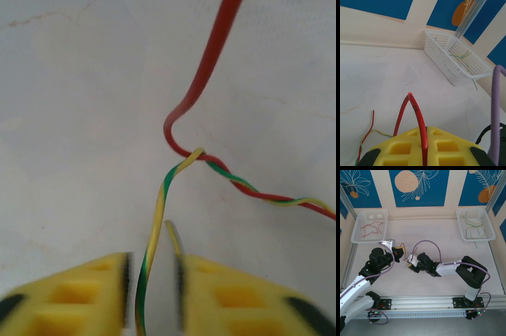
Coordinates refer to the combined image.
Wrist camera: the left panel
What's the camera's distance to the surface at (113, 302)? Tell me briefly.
The surface at (113, 302) appears at a camera distance of 6.2 cm.
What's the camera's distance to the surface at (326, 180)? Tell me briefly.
The surface at (326, 180) appears at a camera distance of 19.8 cm.
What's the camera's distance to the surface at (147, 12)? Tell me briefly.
The surface at (147, 12) appears at a camera distance of 27.0 cm.
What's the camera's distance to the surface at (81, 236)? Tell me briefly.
The surface at (81, 236) appears at a camera distance of 15.5 cm.
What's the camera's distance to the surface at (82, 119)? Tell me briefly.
The surface at (82, 119) appears at a camera distance of 19.5 cm.
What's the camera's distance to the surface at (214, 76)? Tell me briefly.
The surface at (214, 76) appears at a camera distance of 23.4 cm.
